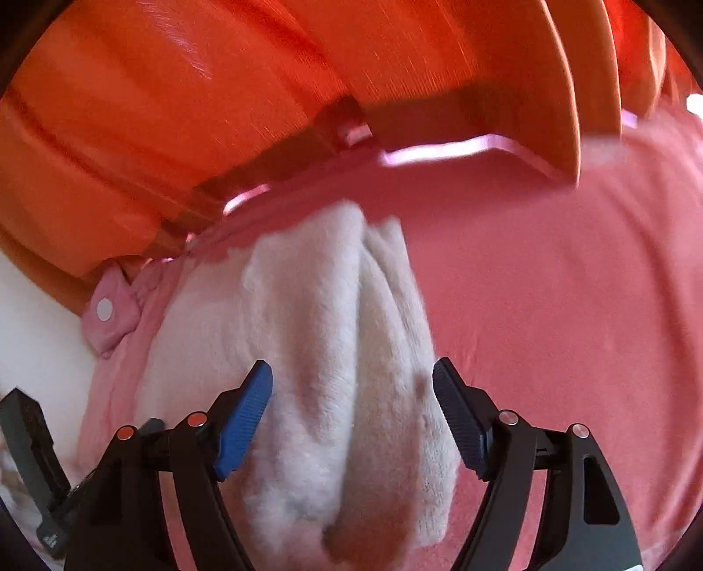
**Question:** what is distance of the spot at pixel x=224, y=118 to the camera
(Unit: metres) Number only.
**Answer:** 0.249

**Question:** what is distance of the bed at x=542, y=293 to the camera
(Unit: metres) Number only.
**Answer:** 0.140

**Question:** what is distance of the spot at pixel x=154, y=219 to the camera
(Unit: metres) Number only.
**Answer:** 0.376

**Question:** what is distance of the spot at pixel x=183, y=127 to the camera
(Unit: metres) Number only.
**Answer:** 0.243

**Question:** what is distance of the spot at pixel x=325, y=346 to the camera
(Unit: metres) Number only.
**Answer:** 0.126

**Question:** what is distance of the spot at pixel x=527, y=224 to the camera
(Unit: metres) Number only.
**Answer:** 0.168

